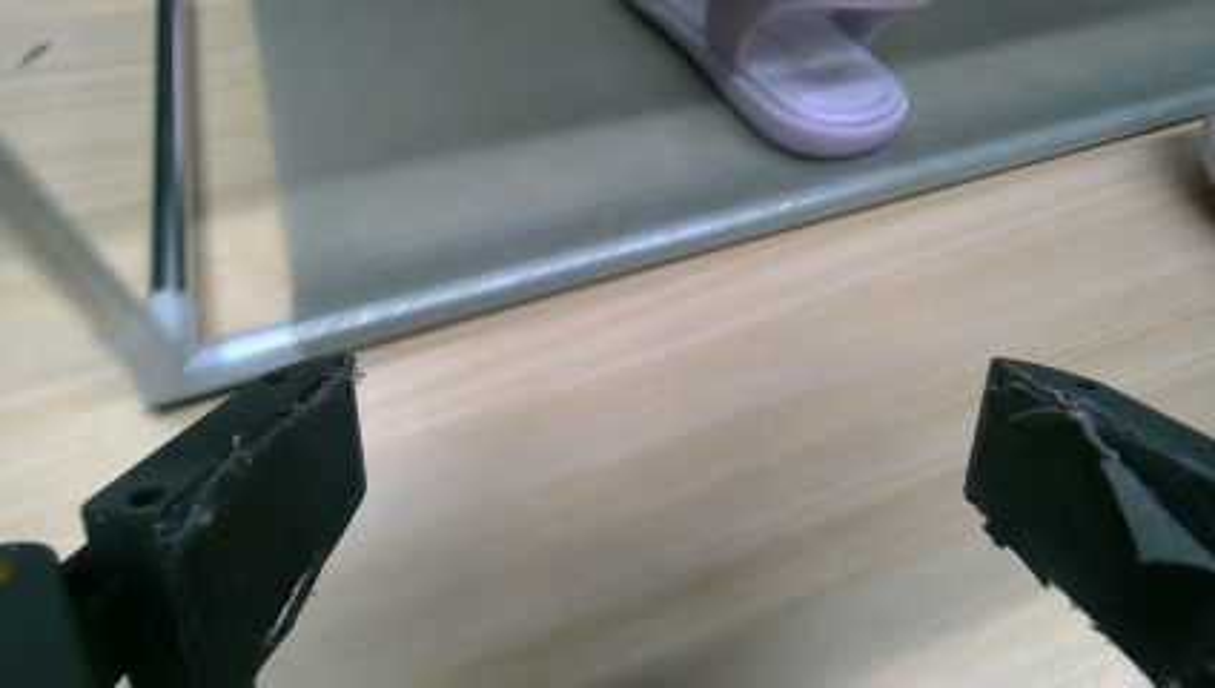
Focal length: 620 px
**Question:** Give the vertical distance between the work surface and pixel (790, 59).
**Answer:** Its height is 1.8 cm.

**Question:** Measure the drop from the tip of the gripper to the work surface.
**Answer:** The drop is 3.9 cm.

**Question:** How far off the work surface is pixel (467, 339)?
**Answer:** Its height is 0.0 cm.

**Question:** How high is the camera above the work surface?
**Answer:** The camera is at 13.8 cm.

